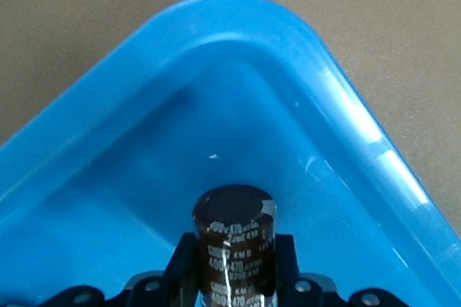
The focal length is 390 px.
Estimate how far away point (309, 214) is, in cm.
16.8
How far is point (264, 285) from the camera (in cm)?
14.0
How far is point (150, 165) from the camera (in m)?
0.15
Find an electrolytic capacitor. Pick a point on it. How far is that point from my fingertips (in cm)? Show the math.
Where the fingertips would meet: at (236, 269), depth ≈ 16.4 cm
Electrolytic capacitor: at (235, 257), depth ≈ 13.2 cm
Forward = object depth - fingertip depth = 13.2 - 16.4 = -3.2 cm
Right of the fingertips ≈ 0.2 cm
Down from the fingertips ≈ -1.6 cm
Distance = sqrt(forward^2 + right^2 + down^2) = sqrt((-3.2)^2 + 0.2^2 + (-1.6)^2) = 3.6 cm
